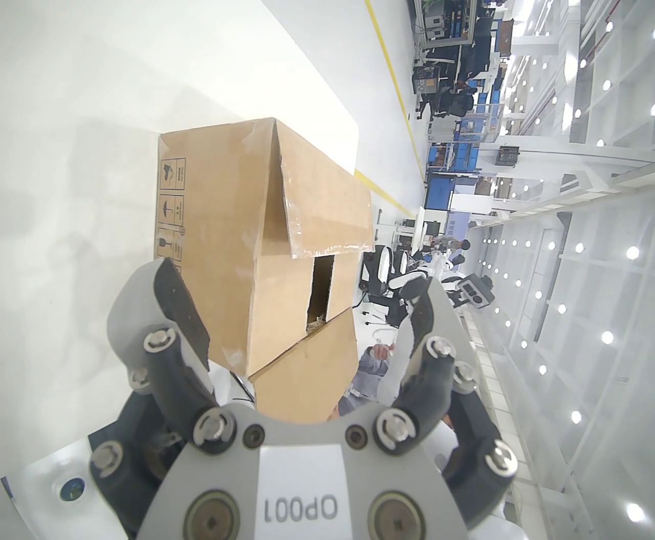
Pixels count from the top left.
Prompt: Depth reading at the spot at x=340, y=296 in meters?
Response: The spot at x=340, y=296 sits about 0.41 metres away.

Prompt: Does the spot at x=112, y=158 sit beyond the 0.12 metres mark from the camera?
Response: yes

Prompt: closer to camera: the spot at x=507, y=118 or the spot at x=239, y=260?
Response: The spot at x=239, y=260 is nearer.

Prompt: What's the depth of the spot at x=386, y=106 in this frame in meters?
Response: Roughly 3.01 metres.

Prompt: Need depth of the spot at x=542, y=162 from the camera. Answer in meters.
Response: Close to 6.07 metres.

